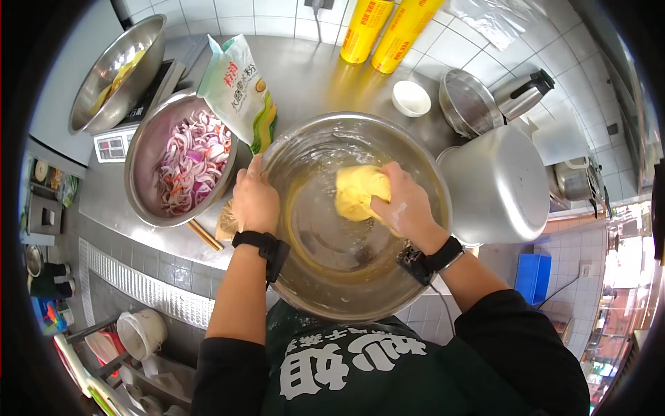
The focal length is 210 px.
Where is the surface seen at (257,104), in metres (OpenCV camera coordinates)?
(-0.178, -0.221, 0.373)

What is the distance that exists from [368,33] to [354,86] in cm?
24.3

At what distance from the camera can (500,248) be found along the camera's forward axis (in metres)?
1.502

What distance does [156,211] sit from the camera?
35.6 centimetres

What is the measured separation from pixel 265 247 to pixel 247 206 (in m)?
0.071

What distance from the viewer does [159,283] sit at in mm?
1010

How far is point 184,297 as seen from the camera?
1.041m

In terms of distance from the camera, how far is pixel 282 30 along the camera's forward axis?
519mm

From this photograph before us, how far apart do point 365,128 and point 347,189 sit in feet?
0.488

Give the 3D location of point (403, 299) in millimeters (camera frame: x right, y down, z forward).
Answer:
(119, 176, 397)

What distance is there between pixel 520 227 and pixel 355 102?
68.3 centimetres

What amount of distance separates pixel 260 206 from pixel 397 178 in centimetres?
20.7

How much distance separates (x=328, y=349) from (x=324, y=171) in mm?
396

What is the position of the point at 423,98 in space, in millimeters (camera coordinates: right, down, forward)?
(237, -343, 548)

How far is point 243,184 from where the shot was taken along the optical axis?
0.990ft

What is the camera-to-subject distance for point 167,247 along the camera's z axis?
0.405 m

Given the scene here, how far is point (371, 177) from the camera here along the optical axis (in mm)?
348

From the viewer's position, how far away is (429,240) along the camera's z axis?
0.288m
